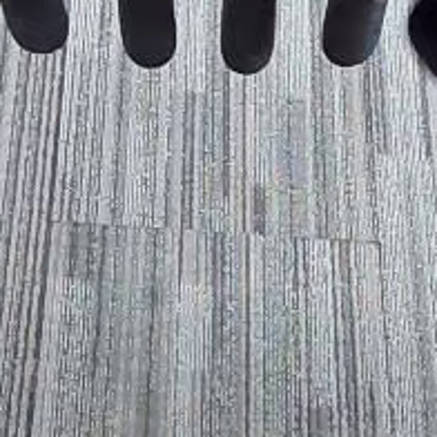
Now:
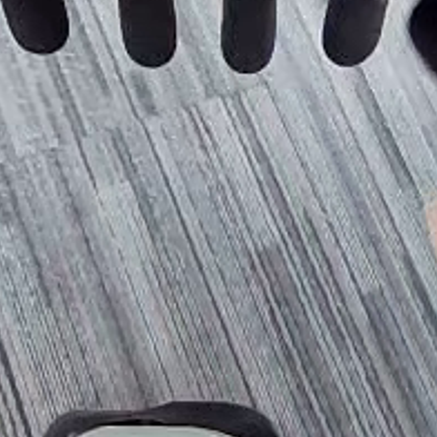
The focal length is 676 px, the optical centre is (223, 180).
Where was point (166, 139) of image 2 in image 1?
[263, 261]
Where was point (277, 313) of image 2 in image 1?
out of view
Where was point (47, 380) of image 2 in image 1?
out of view
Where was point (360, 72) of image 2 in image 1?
out of view
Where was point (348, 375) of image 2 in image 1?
out of view
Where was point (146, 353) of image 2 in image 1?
out of view
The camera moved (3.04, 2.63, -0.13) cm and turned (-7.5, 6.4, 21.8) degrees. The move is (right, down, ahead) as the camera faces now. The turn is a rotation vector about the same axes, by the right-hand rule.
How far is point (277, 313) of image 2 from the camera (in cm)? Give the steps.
Same point in image 1: out of view, so can't triangulate
Depth ≈ 61.2 cm
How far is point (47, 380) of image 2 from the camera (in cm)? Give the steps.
Same point in image 1: out of view, so can't triangulate
Depth ≈ 55.6 cm
